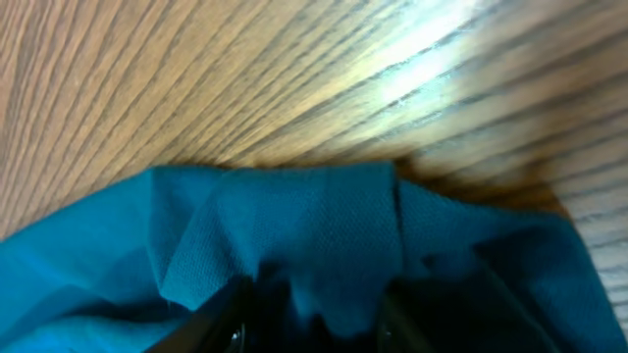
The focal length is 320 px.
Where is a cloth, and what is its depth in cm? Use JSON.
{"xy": [123, 261], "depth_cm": 17.5}
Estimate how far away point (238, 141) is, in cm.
12.7
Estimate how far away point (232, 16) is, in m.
0.112
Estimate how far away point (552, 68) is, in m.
0.076
